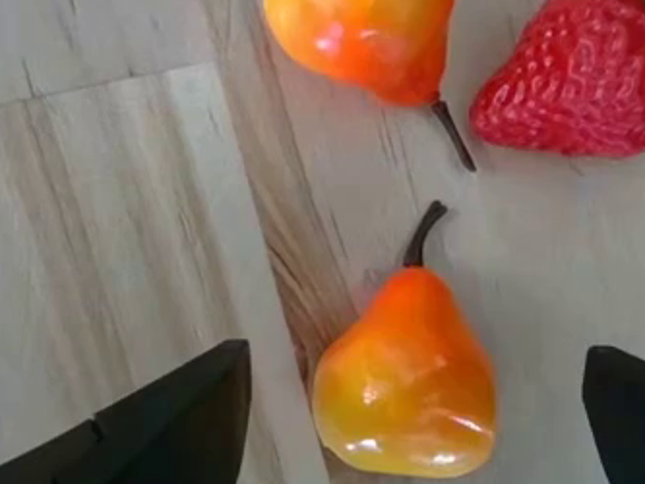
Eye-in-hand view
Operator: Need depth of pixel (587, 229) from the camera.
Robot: Pixel (587, 229) sits 5.0 in from the camera.
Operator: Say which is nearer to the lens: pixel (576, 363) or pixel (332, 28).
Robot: In this photo, of pixel (576, 363) and pixel (332, 28), the one closer to the camera is pixel (332, 28).
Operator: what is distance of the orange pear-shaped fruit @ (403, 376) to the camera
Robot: The photo places the orange pear-shaped fruit @ (403, 376) at a depth of 3.7 in.
